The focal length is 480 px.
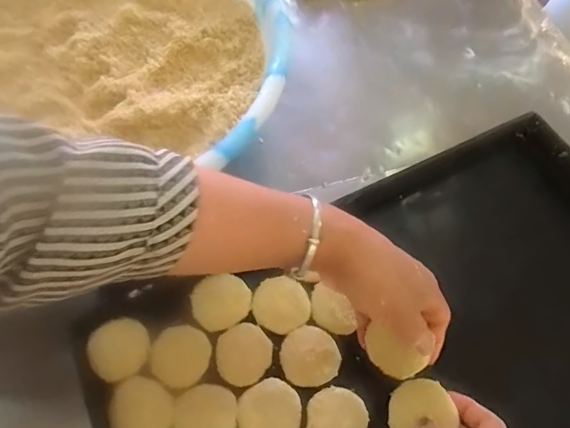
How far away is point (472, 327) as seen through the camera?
52.0 cm

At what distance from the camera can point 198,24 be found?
1.744 ft

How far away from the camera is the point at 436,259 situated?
552 millimetres

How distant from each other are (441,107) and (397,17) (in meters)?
0.165

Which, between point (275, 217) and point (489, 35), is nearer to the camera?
point (275, 217)

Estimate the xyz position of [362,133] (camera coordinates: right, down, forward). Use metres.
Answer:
(0.099, -0.102, 0.603)

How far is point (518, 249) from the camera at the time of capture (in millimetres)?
545

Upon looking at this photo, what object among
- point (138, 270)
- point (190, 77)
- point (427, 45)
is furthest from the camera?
point (427, 45)

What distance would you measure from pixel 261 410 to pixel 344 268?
0.177 metres

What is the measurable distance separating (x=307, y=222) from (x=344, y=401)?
8.06 inches

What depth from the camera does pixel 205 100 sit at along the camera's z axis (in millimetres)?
494

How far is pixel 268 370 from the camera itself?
0.461 metres

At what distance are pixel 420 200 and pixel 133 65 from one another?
361 millimetres

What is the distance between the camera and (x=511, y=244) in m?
0.548

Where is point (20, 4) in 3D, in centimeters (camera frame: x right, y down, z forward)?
(-30.3, -24.0, 54.5)

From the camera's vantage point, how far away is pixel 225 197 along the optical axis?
0.316 metres

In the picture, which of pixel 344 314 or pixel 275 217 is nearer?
pixel 275 217

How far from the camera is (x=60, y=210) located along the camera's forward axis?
10.80 inches

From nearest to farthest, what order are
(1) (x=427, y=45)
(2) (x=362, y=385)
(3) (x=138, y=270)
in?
(3) (x=138, y=270), (2) (x=362, y=385), (1) (x=427, y=45)

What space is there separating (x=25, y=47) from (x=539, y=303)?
2.053 feet

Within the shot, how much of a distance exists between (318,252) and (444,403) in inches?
7.05

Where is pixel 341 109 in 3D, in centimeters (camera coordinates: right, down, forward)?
(7.3, -13.4, 61.4)

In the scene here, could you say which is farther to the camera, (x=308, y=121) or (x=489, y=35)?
(x=489, y=35)
